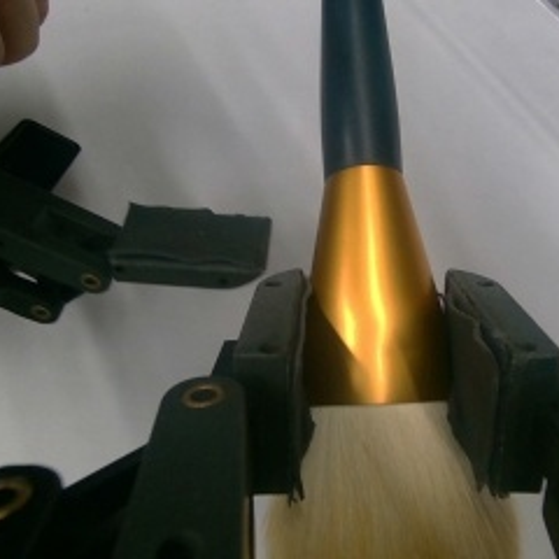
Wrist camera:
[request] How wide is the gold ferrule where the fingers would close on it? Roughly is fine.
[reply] approximately 2 centimeters
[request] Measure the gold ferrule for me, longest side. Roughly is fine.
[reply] approximately 4 centimeters
